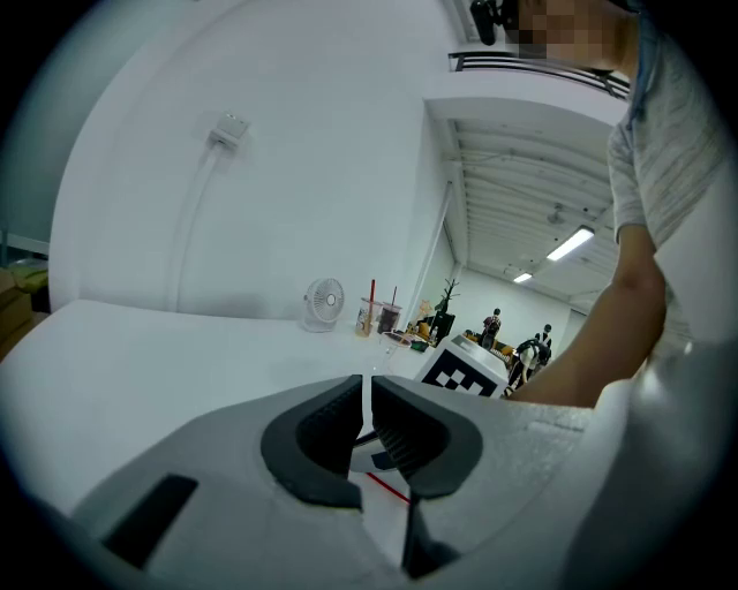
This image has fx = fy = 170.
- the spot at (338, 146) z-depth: 57.3 cm
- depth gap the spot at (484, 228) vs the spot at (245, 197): 260.1 cm
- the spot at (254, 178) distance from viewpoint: 39.8 cm
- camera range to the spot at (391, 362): 50.8 cm
